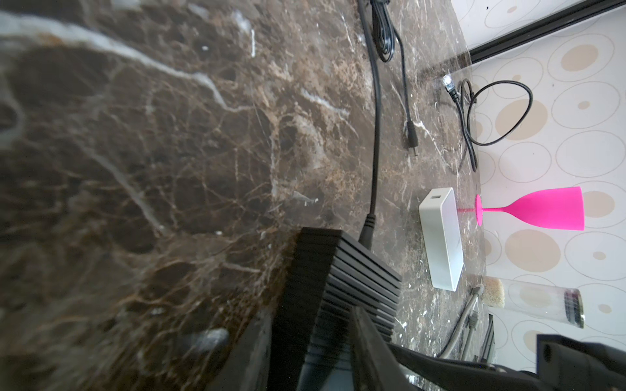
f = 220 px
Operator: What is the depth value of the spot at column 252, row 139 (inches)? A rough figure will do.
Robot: 4 inches
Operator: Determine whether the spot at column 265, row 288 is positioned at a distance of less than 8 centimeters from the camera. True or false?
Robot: false
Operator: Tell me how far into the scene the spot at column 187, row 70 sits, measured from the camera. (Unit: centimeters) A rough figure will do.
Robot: 8 centimeters
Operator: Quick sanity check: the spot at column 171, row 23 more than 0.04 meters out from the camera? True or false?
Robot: true
